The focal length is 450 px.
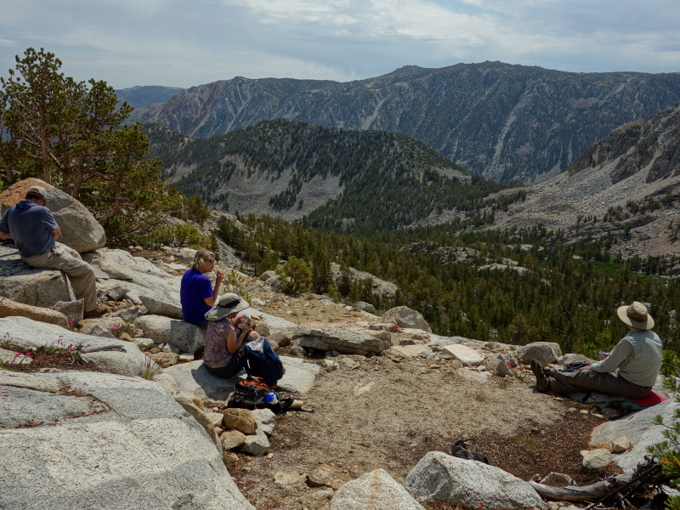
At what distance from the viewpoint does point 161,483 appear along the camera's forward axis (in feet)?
11.6

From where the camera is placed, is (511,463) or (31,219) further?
(31,219)

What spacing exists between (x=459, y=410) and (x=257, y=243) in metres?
29.6

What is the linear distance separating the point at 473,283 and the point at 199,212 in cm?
5027

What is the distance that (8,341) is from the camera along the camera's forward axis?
18.3ft

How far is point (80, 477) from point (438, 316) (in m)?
46.8

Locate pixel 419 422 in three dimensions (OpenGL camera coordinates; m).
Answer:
(1.22, -2.57, -7.02)

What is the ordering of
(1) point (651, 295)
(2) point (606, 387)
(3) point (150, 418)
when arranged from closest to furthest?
(3) point (150, 418) < (2) point (606, 387) < (1) point (651, 295)

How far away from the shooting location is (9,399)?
391 centimetres

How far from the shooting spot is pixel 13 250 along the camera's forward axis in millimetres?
9293

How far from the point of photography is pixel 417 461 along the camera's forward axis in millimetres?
5831

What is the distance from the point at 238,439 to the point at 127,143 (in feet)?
44.4

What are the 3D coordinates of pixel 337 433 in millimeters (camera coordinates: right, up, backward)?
(-45, -2499, -6332)

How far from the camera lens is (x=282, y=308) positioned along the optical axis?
14.4m

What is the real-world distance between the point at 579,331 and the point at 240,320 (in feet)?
157

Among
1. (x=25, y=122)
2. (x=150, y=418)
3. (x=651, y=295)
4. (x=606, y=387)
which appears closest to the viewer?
(x=150, y=418)

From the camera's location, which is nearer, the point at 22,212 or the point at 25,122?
the point at 22,212

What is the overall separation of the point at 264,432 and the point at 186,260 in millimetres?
13260

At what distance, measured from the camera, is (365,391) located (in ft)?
26.2

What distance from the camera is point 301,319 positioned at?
1345 cm

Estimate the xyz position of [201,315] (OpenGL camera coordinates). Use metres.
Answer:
(-2.69, -1.18, -8.74)

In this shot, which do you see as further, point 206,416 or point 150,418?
point 206,416

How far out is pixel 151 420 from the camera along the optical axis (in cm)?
425
